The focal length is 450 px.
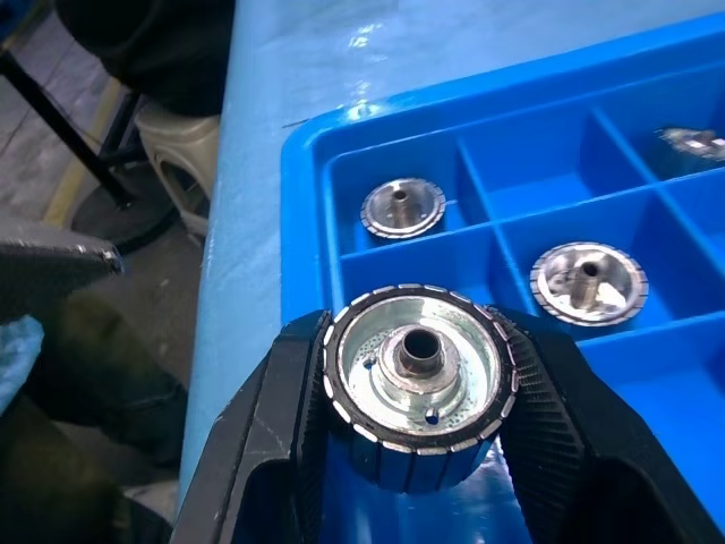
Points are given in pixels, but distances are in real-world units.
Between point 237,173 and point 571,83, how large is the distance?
0.177 m

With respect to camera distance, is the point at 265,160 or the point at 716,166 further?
the point at 265,160

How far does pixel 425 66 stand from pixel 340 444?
27.3 cm

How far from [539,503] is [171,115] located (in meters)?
0.931

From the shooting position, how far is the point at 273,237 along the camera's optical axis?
22.1cm

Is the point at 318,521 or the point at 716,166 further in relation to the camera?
the point at 716,166

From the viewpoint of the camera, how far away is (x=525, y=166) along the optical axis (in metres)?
0.197

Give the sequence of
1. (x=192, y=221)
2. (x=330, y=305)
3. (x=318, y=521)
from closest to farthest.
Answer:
(x=318, y=521), (x=330, y=305), (x=192, y=221)

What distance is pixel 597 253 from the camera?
0.152 m

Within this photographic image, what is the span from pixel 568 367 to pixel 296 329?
0.049m

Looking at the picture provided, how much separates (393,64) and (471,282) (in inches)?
7.53

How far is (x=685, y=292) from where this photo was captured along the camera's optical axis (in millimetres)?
144

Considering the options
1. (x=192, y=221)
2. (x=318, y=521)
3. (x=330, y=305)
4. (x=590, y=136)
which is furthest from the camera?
(x=192, y=221)

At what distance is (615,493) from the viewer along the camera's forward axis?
0.197 feet

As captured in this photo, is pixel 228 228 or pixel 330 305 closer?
pixel 330 305

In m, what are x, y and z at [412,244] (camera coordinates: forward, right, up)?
(0.158, 0.020, 0.010)

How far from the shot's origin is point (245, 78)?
32.7 cm

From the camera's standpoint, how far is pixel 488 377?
7.9 cm

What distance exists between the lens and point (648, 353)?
133mm

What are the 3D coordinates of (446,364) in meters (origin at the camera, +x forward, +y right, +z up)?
(0.078, 0.016, -0.016)

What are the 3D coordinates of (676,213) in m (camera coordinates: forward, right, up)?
(0.144, 0.104, 0.019)

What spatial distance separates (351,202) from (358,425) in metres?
0.137

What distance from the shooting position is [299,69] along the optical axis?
0.318 metres
